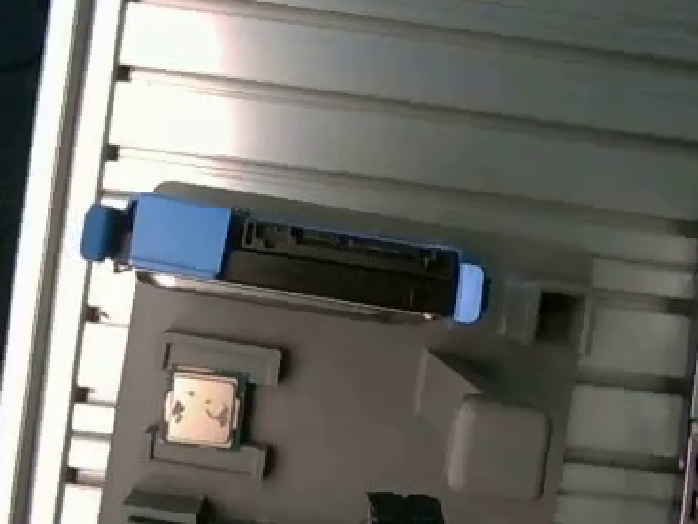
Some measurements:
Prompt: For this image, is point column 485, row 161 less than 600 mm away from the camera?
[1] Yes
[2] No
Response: 1

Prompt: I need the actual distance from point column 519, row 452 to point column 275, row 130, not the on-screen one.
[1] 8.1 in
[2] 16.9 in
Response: 1

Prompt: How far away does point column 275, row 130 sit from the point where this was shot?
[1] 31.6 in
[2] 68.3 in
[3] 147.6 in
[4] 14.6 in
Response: 4

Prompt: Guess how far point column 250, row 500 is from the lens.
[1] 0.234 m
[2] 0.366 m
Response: 2

